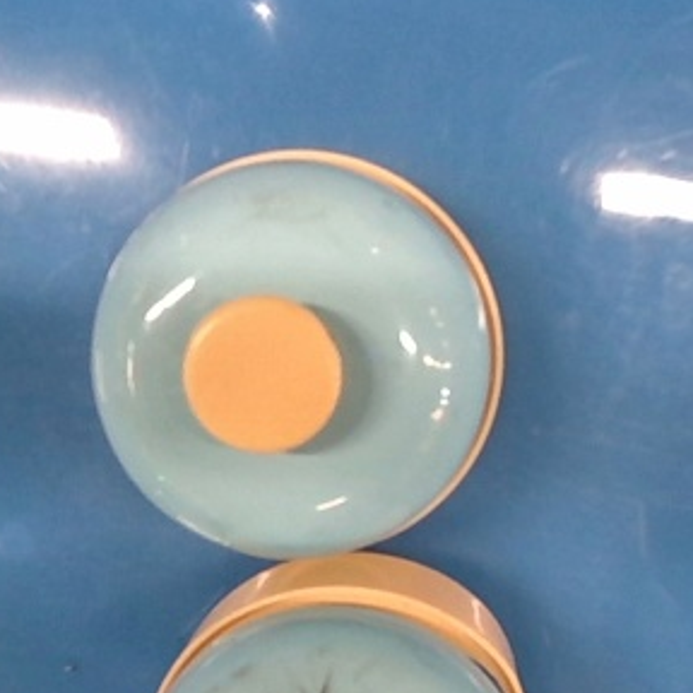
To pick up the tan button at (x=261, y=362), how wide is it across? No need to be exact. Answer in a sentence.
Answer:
To grasp the tan button at (x=261, y=362), the gripper must open about 20 millimeters.
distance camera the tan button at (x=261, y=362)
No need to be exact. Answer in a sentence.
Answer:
Looking through the camera, the tan button at (x=261, y=362) is about 119 millimeters away.
